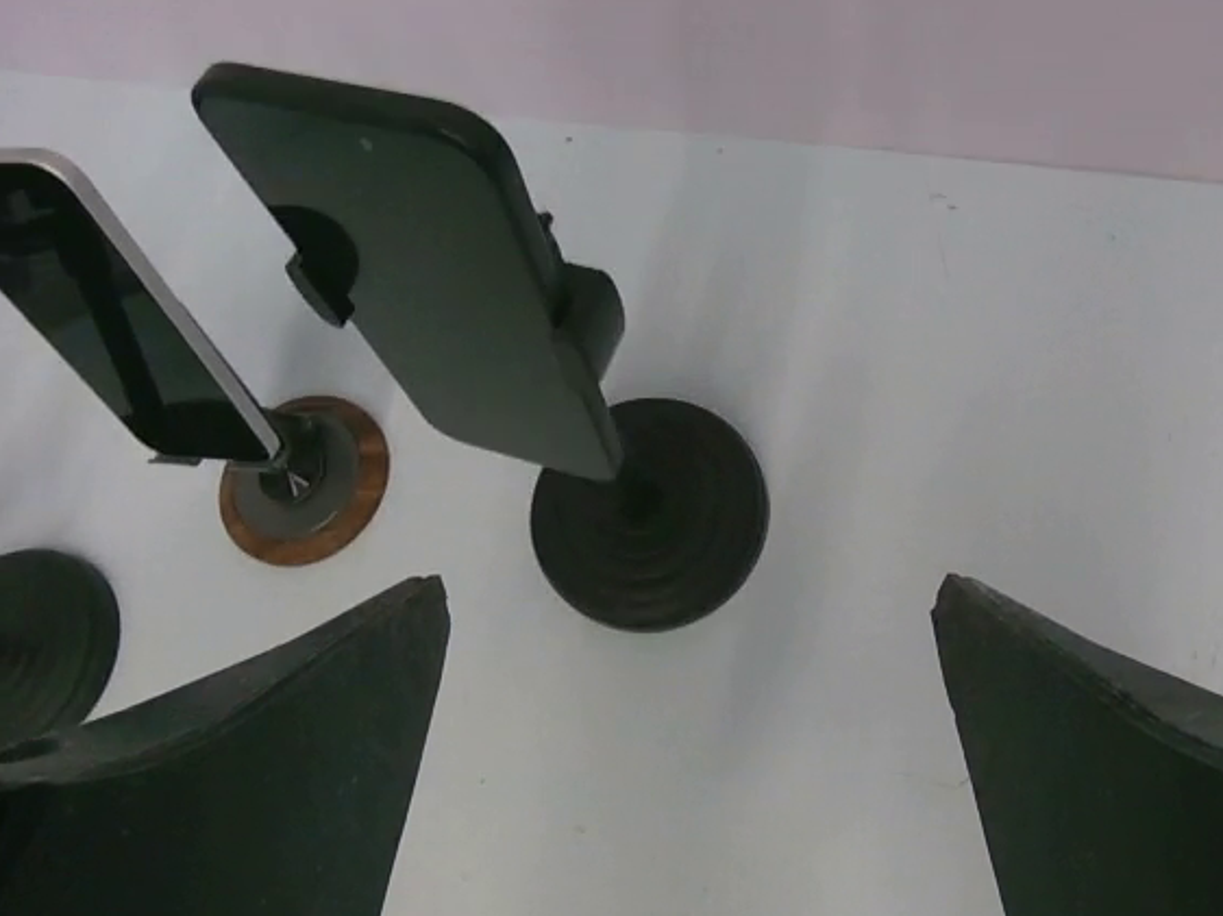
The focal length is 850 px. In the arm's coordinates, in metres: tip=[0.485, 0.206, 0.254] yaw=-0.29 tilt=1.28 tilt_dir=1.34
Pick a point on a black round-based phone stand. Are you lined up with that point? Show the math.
Black round-based phone stand: pixel (649, 549)
Spot straight below the gripper: (795, 743)
Error right in the picture ≈ -0.060 m
Error up in the picture ≈ 0.084 m
Picture right, in the arm's axes = (cos(yaw), sin(yaw)) = (cos(-0.29), sin(-0.29)) = (0.958, -0.286)
Picture up, in the arm's axes = (-sin(yaw), cos(yaw)) = (0.286, 0.958)
Move = error right × picture right + error up × picture up = -0.060 × (0.958, -0.286) + 0.084 × (0.286, 0.958) = (-0.033, 0.098) m
Target = tip + move = (0.485, 0.206) + (-0.033, 0.098) = (0.452, 0.304) m
Distance to move = √((-0.033)² + 0.098²) = 0.103 m
Lined up (within 0.02 m)? 0.103 ≥ 0.02, so no
